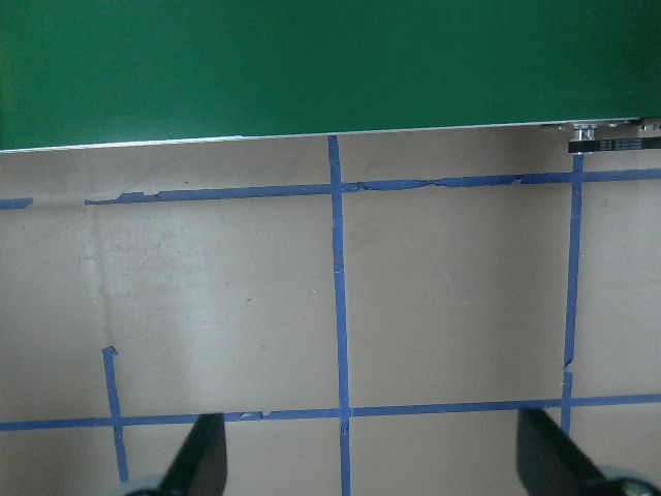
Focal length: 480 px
### Seen from the camera, which is farther off, point (x=182, y=476) or point (x=35, y=360)?
Point (x=35, y=360).

### Compute the depth of point (x=329, y=379) in camera coordinates.
~0.510 meters.

### Depth of point (x=268, y=202) from the viewer?
~0.478 meters.

### Is the brown worktop at (x=444, y=300) less than 1 meter out from the lens? Write 1 for yes and 0 for no.
1

### Compute the norm of the vector from point (x=329, y=379) to point (x=323, y=334).
~0.051 meters.

### Estimate the distance between the camera and point (x=323, y=334).
~0.502 meters.

### Report the depth value at point (x=109, y=340).
~0.503 meters.

### Report the depth value at point (x=82, y=234).
~0.483 meters.

